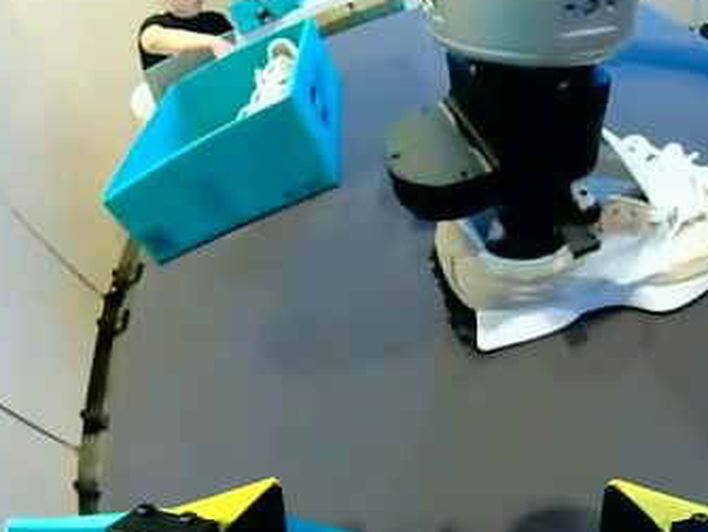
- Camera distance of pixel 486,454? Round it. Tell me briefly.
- 11 inches from the camera.
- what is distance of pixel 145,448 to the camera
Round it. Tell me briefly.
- About 17 inches from the camera.
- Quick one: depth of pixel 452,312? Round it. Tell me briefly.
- The camera is 14 inches from pixel 452,312.
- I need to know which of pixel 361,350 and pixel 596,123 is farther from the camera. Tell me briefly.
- Looks like pixel 361,350.
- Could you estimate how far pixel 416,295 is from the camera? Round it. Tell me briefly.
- 16 inches, roughly.
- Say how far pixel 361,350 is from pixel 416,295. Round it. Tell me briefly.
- Approximately 3 inches.
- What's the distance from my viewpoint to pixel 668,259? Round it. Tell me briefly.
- 11 inches, roughly.
